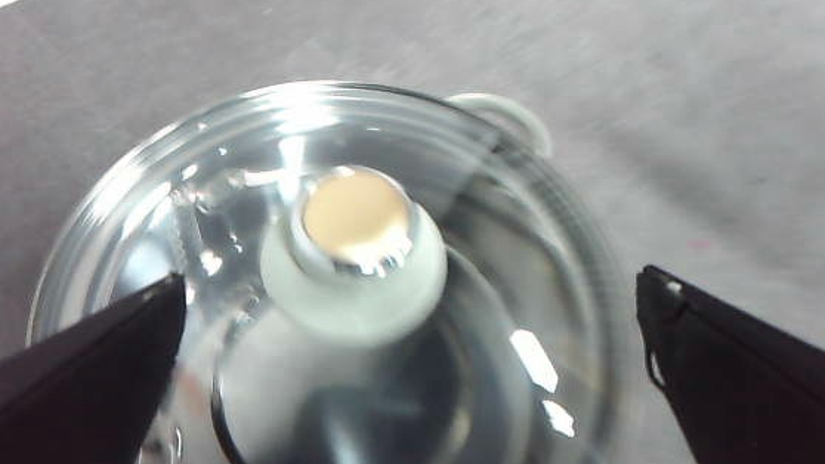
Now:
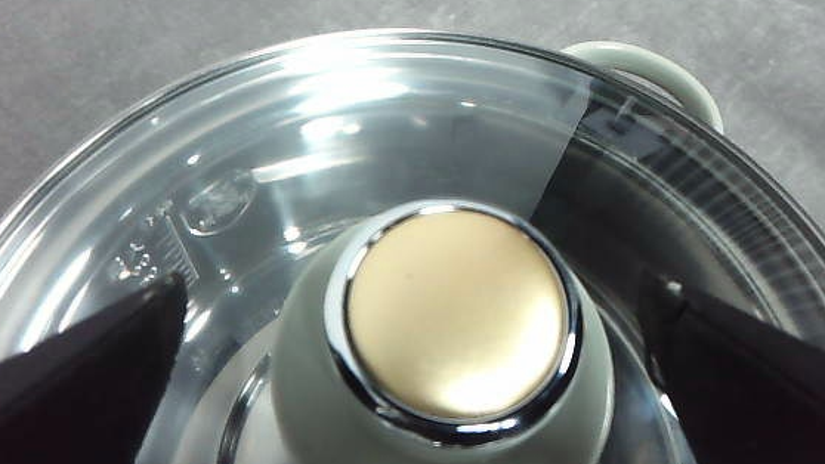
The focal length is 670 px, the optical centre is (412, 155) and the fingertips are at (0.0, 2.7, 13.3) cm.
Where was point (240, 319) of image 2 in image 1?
[239, 270]
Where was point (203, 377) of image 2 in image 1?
[217, 306]
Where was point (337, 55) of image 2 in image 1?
[300, 96]
